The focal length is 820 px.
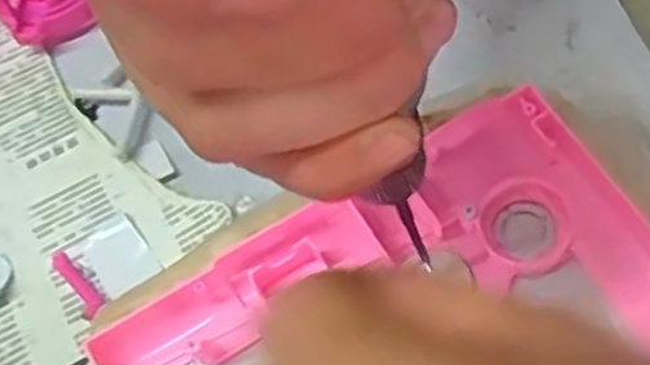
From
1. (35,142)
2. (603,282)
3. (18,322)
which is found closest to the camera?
(603,282)

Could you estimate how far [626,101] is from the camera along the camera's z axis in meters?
0.303

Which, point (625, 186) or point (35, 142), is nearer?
point (625, 186)

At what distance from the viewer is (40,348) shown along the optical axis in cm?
30.4

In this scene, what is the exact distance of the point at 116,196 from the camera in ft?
1.066

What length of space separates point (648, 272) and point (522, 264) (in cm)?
4.0

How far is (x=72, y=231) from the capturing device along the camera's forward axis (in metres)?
0.323

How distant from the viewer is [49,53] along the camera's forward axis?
36.5cm

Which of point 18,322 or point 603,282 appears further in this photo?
point 18,322

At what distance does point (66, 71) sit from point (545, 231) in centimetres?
21.2

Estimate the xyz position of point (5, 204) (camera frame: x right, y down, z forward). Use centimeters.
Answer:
(-11.8, 0.8, 33.3)

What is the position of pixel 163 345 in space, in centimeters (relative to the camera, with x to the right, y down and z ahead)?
(-4.7, 4.9, 25.9)

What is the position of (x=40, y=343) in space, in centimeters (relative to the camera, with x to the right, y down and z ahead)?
(-9.7, 5.6, 30.5)

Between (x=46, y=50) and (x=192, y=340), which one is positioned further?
(x=46, y=50)

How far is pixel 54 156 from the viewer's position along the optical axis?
340 millimetres

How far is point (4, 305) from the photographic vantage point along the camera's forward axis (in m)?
0.313

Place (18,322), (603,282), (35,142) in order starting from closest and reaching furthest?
(603,282) → (18,322) → (35,142)

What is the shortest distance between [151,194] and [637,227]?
17.7cm

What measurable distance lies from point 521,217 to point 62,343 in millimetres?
165

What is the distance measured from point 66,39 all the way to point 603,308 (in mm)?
247

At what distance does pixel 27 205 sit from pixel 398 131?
0.219 m

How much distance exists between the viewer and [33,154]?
0.343m

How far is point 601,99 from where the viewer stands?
30.4 centimetres
